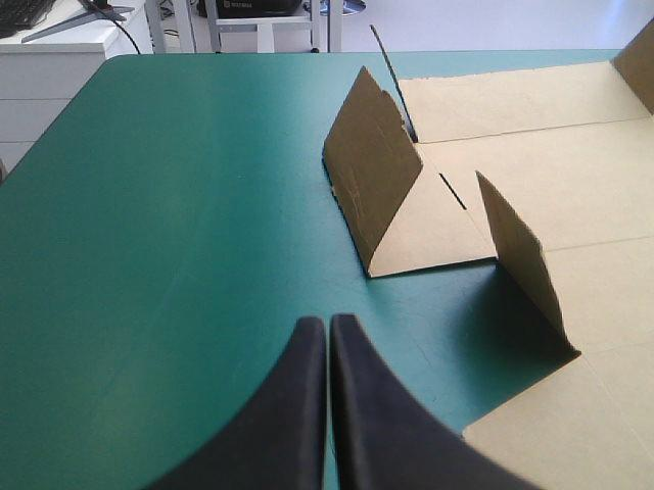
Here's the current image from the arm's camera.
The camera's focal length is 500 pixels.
TCP advance needed to reach the box at column 373, row 174 = 28.9cm
L/R of the box at column 373, row 174 w.r.t. gripper = Right
